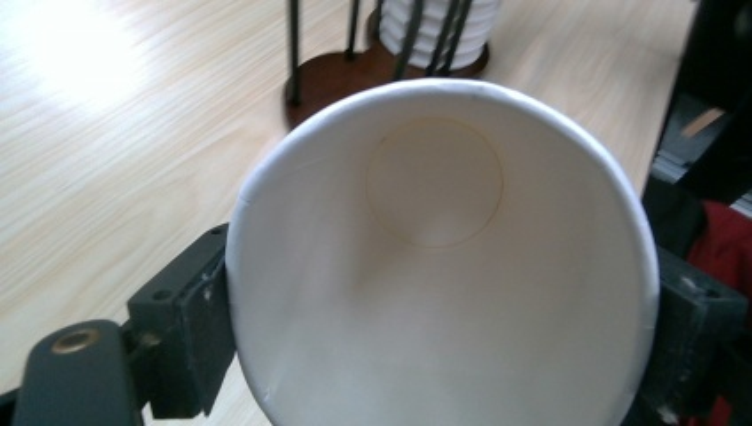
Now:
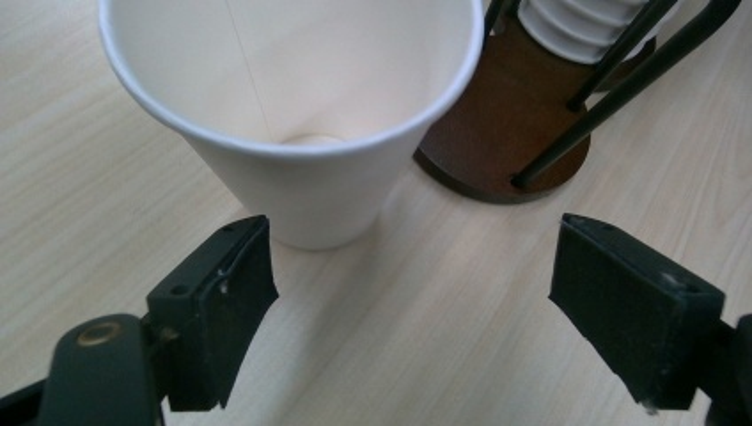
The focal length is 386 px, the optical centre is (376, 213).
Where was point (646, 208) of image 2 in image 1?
hidden
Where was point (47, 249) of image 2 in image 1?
out of view
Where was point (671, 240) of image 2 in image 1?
hidden
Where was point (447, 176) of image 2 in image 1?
hidden
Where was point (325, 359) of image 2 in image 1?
hidden
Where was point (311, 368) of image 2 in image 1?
hidden
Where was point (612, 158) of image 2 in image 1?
hidden
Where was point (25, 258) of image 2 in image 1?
out of view
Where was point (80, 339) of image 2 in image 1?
on the gripper
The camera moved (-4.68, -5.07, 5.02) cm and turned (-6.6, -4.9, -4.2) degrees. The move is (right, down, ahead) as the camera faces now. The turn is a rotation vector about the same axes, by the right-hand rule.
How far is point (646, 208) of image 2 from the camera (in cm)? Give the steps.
In image 1: hidden, so can't triangulate
Estimated depth ≈ 20.8 cm
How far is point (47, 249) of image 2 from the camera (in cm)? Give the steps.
In image 1: out of view, so can't triangulate
Estimated depth ≈ 16.3 cm
